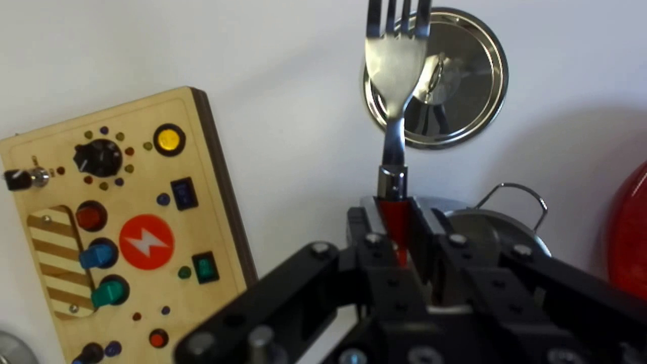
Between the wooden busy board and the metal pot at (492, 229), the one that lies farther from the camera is the wooden busy board.
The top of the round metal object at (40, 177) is 0.032m above the table.
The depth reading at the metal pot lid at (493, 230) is 0.207m.
